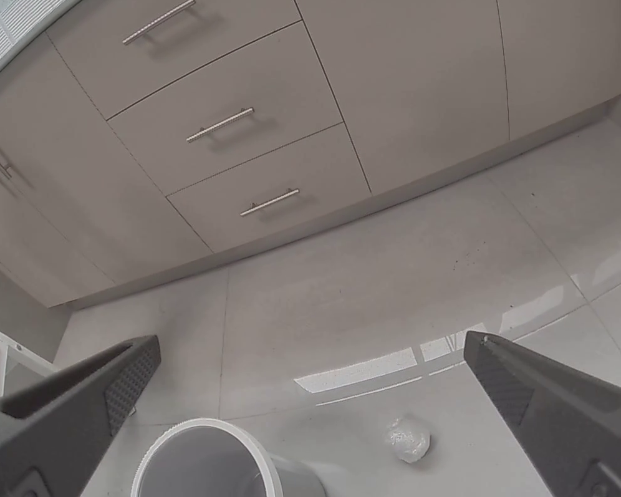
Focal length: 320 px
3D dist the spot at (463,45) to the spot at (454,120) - 6.7 inches
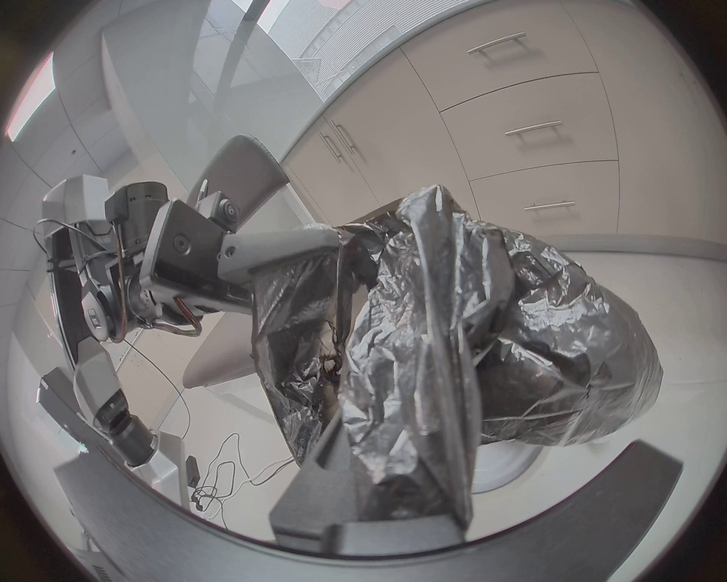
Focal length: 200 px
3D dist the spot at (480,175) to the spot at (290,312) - 25.5 inches
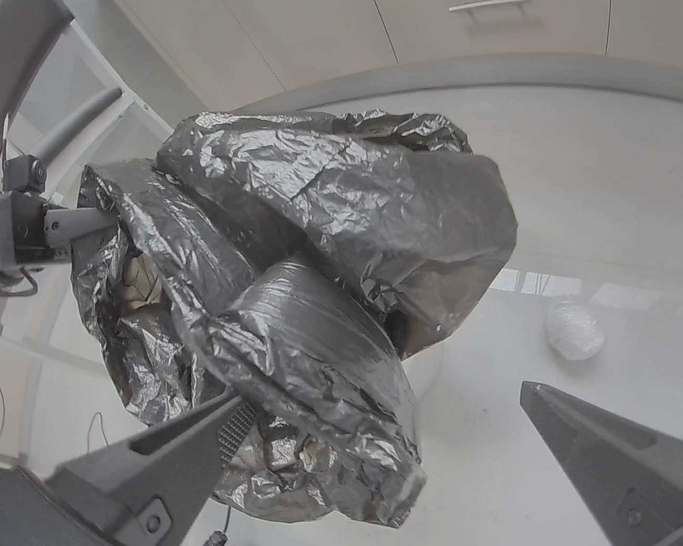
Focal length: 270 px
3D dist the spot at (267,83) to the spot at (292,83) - 3.9 inches
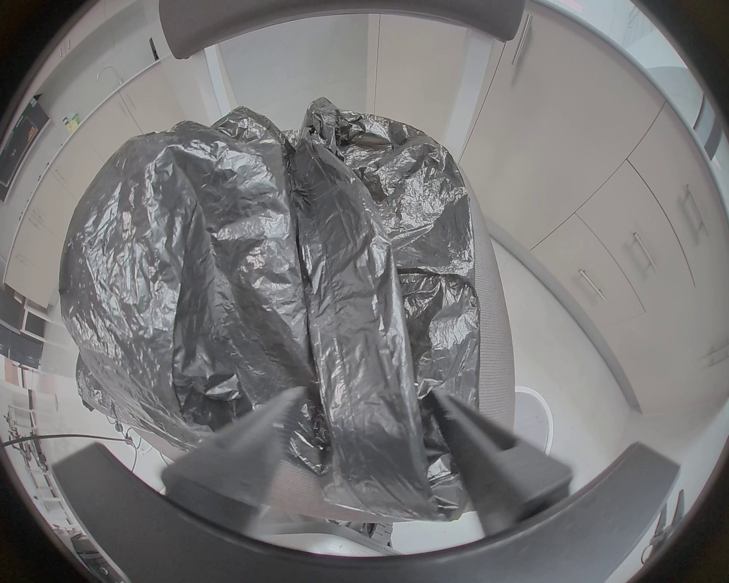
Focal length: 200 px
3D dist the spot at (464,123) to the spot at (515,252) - 20.9 inches
